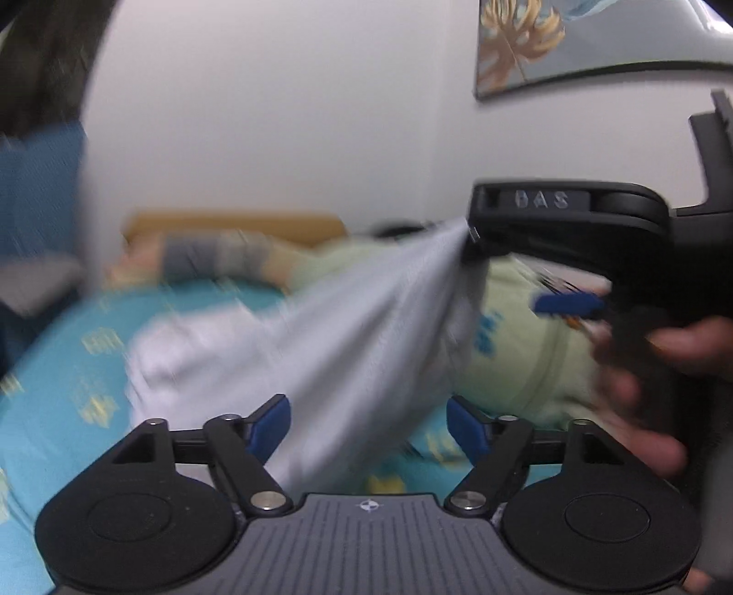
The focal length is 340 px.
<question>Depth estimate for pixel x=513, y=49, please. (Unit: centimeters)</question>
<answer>approximately 80.5 centimeters</answer>
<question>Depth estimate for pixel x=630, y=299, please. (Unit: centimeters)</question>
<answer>approximately 14.1 centimeters</answer>
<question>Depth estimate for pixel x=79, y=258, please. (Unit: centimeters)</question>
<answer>approximately 99.5 centimeters</answer>
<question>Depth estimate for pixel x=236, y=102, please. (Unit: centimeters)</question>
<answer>approximately 105.1 centimeters</answer>
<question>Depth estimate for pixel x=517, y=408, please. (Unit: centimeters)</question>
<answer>approximately 40.5 centimeters</answer>
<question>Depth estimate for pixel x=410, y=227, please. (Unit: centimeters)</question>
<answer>approximately 117.1 centimeters</answer>
